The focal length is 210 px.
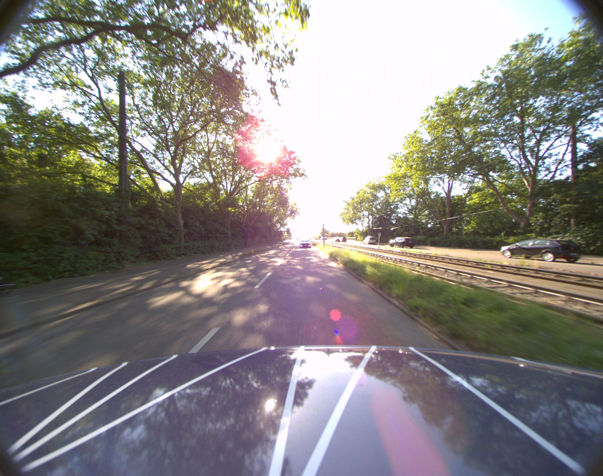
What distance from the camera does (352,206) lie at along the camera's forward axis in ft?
212

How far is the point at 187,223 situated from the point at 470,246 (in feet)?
106

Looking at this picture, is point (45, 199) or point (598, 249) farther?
point (598, 249)

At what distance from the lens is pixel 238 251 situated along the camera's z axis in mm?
26989

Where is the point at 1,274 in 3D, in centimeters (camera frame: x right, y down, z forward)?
(-961, 109, 675)

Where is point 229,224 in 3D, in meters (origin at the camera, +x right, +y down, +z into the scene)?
(-9.62, -2.13, 27.87)

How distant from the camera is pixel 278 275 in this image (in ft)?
32.4

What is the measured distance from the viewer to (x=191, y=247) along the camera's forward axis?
17.6 metres

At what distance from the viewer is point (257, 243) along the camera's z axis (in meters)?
43.5

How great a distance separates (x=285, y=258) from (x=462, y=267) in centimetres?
1190

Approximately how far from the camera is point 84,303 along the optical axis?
18.9 ft

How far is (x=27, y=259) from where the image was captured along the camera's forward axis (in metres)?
7.27

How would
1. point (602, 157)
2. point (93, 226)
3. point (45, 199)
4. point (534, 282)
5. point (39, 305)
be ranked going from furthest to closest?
point (602, 157) → point (93, 226) → point (45, 199) → point (534, 282) → point (39, 305)

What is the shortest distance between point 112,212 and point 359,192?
188 feet

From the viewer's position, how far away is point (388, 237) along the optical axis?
5231 cm

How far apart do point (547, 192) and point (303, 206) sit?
56855 mm

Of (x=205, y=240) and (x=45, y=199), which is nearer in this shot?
(x=45, y=199)

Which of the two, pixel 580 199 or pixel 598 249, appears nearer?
pixel 598 249

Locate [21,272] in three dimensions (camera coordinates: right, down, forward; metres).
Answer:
(-9.71, 1.12, 7.31)

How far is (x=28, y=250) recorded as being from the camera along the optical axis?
7.66 meters

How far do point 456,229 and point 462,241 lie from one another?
9629mm

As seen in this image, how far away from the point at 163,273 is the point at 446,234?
36.1 metres

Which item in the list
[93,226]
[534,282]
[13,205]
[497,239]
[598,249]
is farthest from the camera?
[497,239]
